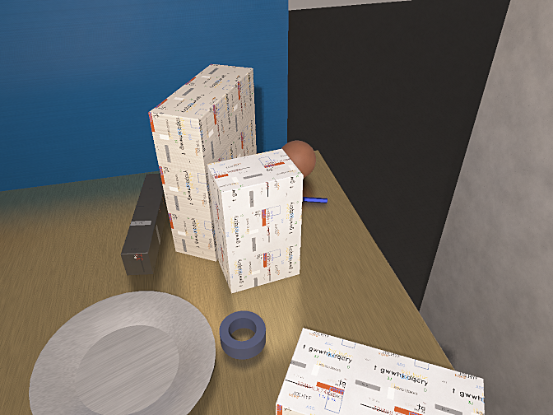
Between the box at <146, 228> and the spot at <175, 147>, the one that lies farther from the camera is the box at <146, 228>.
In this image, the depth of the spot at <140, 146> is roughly 107.0 cm.
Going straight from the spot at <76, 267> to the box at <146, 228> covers 11.1 cm.
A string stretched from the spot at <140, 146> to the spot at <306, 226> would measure 58.2 cm.
